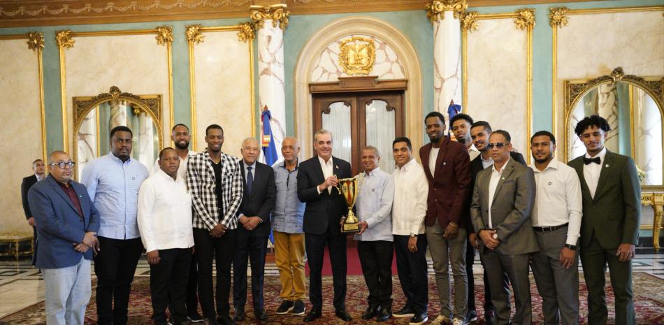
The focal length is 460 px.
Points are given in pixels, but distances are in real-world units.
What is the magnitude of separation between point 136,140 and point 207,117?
4.97ft

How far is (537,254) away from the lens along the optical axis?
3.38 m

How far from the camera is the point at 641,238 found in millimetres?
7395

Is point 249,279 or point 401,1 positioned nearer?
point 249,279

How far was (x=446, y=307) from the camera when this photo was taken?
3.79m

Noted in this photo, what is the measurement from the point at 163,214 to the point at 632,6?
764cm

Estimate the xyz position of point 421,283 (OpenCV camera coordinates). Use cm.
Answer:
(75, 102, 389)

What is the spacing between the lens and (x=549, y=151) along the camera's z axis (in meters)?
3.33

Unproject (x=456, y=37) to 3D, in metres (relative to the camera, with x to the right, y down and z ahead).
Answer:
(1.96, -1.96, 7.27)

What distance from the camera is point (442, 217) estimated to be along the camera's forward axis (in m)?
3.69

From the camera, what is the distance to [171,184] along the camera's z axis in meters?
3.74

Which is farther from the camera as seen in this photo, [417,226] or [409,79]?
[409,79]

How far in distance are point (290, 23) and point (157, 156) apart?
327cm

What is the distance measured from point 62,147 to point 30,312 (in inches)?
166

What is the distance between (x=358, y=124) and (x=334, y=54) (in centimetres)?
125

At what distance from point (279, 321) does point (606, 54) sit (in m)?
6.61

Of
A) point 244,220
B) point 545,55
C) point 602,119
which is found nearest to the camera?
point 602,119

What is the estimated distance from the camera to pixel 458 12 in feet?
23.9

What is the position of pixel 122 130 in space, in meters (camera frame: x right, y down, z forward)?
(-1.74, -0.27, 3.85)

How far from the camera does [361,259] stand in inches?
161

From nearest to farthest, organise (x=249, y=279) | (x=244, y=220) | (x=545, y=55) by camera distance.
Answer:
(x=244, y=220)
(x=249, y=279)
(x=545, y=55)

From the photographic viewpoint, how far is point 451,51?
722 cm

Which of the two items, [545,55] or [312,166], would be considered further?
[545,55]
